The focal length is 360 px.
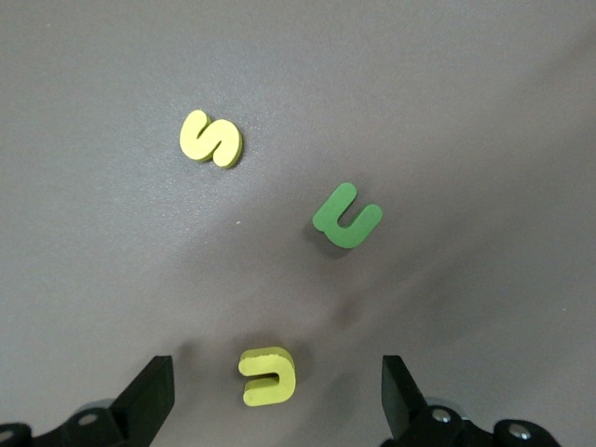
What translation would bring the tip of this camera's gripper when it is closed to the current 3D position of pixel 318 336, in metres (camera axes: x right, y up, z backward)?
(0.019, 0.013, 0.000)

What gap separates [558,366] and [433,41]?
0.533 feet

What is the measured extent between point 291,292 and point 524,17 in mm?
160

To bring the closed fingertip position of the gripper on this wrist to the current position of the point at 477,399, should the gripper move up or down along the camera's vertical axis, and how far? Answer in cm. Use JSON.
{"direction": "down", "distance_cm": 2.0}

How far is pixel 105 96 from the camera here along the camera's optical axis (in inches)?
5.98

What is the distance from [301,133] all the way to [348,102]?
0.081 feet

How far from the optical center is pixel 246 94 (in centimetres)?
15.5

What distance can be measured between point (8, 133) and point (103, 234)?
2.24 inches

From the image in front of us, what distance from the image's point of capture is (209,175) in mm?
157

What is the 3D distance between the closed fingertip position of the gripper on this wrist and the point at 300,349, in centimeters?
1.2

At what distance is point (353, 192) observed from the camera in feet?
0.501

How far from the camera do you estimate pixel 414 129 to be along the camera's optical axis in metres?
0.159

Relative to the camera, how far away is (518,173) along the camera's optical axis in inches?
6.42

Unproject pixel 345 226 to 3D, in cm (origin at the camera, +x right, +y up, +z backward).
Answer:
(1.9, 0.0, -15.8)

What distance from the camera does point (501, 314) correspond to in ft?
0.550

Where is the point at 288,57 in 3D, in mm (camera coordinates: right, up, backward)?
(-5, 73, -154)

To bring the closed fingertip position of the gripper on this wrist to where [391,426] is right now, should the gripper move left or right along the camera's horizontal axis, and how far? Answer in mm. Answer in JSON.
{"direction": "right", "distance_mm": 44}

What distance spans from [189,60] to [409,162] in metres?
0.105

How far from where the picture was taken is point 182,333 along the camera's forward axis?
6.35 inches

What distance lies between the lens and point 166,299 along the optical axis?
0.160m

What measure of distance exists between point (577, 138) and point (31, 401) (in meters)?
0.274

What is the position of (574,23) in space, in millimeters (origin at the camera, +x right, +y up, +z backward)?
(121, 90, -159)
